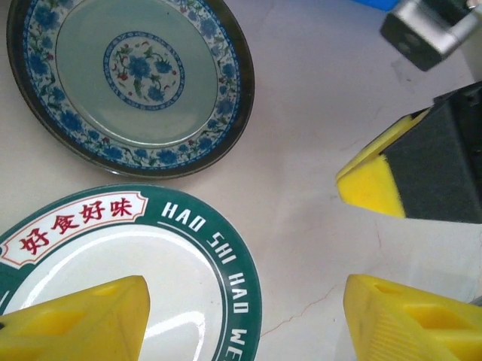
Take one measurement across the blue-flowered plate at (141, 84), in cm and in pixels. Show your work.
Actual span ≈ 14.6 cm
Edge pixels: (20, 88), (253, 88)
Span in the image = 253 - 20 = 233 px
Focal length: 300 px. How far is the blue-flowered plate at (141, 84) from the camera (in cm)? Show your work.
Depth = focal length * actual span / span in the image = 300 * 14.6 / 233 = 18.8 cm
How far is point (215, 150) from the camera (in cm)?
21.1
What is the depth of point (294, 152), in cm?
26.5
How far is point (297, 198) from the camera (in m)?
0.264
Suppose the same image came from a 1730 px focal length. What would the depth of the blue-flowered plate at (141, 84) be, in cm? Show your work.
Depth = focal length * actual span / span in the image = 1730 * 14.6 / 233 = 108.4 cm
